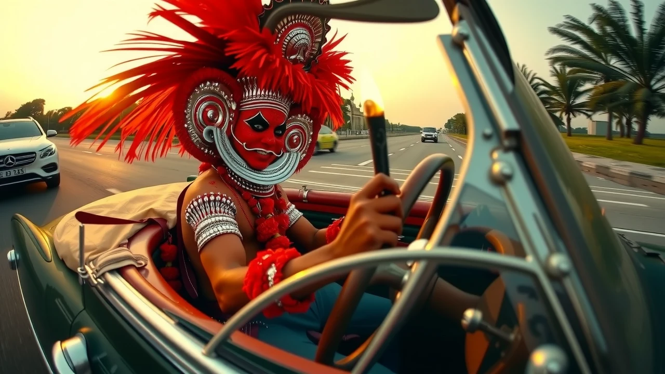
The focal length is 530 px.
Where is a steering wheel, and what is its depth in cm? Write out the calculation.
Pixel: (365, 276)
Edges: (321, 361), (447, 156)
Apparent span = √((447 - 321)² + (361 - 156)²) = 241 px
Real span ≈ 40.3 cm
Distance = focal length · real span / apparent span = 530 · 40.3 / 241 = 88.6 cm
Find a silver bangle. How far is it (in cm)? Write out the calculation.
Pixel: (211, 217)
Edges: (187, 221), (235, 213)
Apparent span = √((235 - 187)² + (221 - 213)²) = 49 px
Real span ≈ 11.4 cm
Distance = focal length · real span / apparent span = 530 · 11.4 / 49 = 123.3 cm
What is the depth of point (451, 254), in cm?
67.5
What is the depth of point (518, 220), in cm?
67.7
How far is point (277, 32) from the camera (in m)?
1.298
